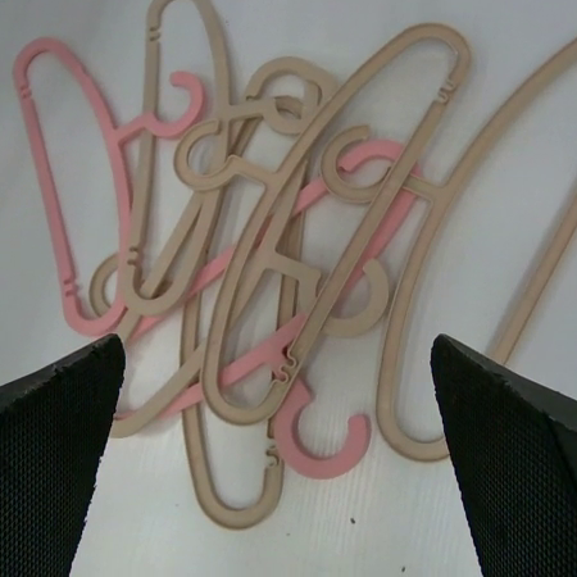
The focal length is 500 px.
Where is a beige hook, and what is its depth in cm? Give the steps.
Location: (237, 275)
Opposite edges: (207, 399), (416, 26)
Size in pixels = √((416 − 207)² + (399 − 26)²) = 428 px
True size ≈ 40.7 cm
Distance from the camera = focal length × true size ÷ size in pixels = 500 × 40.7 ÷ 428 = 47.5 cm
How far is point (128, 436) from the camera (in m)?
0.454
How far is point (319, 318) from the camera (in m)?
0.435
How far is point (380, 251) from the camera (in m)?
0.451
